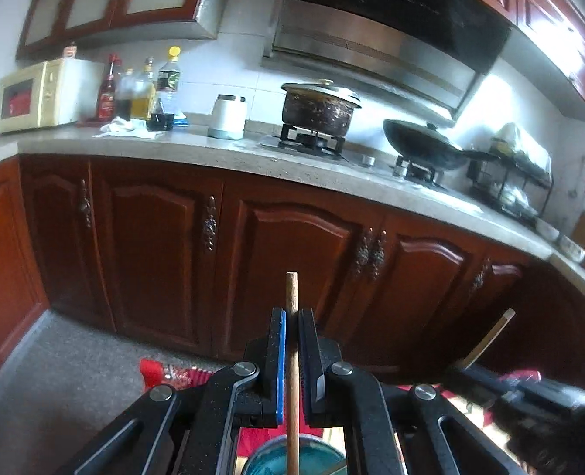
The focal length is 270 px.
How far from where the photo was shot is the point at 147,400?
0.06m

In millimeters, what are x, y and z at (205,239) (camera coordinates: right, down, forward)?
(-224, 3, 672)

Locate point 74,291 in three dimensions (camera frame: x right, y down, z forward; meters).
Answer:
(-0.825, 0.189, 0.757)

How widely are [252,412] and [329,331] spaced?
2.652 feet

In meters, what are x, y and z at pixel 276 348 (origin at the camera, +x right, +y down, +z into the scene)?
(-0.005, 0.038, 0.086)

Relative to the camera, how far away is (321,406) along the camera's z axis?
65mm

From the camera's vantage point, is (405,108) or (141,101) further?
(405,108)

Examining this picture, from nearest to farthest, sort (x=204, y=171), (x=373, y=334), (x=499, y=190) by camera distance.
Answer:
(x=204, y=171) < (x=373, y=334) < (x=499, y=190)

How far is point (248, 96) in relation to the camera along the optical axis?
1018 millimetres

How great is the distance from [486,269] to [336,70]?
0.93 meters

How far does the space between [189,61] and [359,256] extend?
105.8cm

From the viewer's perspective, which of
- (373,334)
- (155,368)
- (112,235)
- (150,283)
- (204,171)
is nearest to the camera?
(155,368)

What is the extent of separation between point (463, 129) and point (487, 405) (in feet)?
4.32

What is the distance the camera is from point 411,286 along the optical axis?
0.74 m

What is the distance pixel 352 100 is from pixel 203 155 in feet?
1.47

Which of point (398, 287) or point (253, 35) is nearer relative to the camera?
point (398, 287)

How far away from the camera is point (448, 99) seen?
36.44 inches

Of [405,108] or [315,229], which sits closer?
[315,229]

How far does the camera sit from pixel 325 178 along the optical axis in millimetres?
588

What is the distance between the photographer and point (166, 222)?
649 mm

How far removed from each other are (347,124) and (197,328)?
80.9 cm

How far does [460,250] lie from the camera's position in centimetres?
69.4

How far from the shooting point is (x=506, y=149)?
908mm
